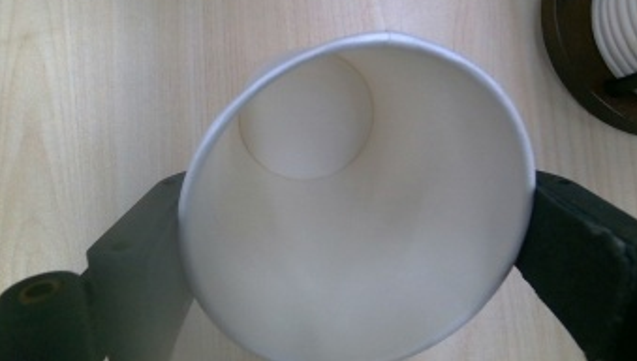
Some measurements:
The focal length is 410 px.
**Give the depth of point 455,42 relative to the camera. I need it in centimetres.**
It's roughly 18.0cm from the lens.

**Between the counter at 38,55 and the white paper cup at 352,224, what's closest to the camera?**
The white paper cup is in front.

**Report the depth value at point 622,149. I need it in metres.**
I'd say 0.177m.

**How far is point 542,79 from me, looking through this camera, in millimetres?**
Close to 179mm.

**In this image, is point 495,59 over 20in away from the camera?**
nope

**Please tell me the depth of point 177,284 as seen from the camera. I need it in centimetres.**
Depth: 7.7cm.

